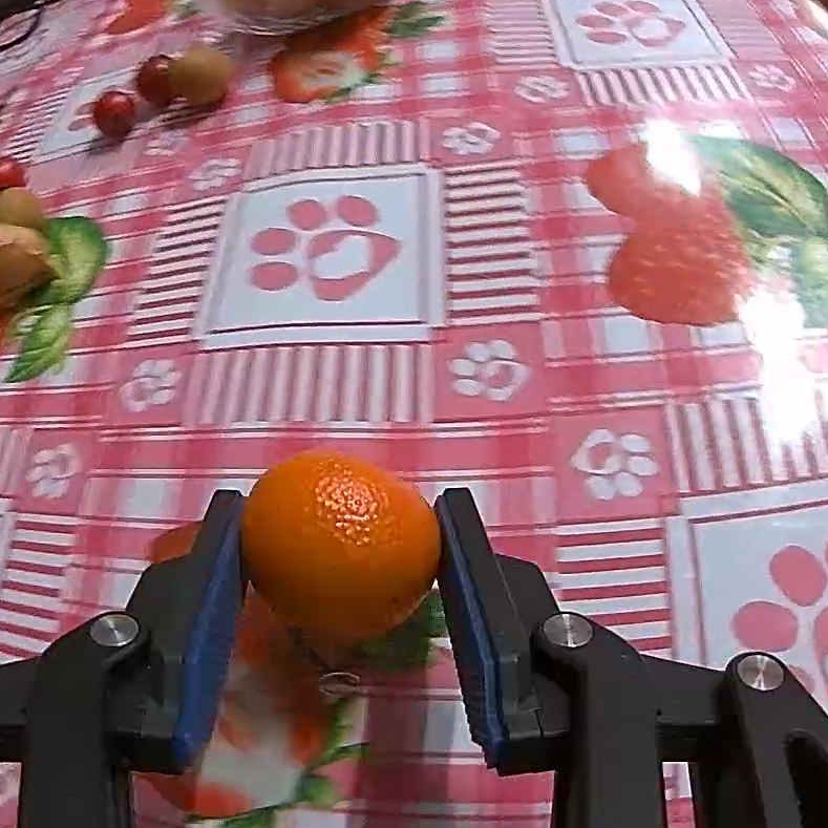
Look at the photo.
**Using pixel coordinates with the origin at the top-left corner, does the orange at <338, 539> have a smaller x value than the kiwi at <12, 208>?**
no

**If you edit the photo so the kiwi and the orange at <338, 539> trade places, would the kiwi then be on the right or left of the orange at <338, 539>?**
right

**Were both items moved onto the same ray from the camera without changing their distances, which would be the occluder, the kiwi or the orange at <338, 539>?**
the orange

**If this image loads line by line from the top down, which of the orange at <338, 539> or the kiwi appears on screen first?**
the kiwi

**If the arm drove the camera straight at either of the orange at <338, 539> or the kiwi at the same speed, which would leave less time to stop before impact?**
the orange

